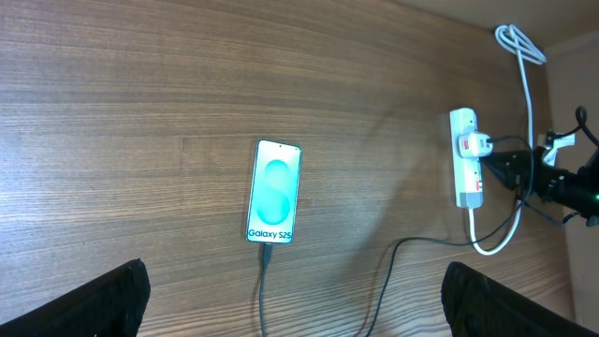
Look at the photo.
physical length of the phone: 146 millimetres
the phone width, estimated: 69 millimetres
camera range to the phone: 443 millimetres
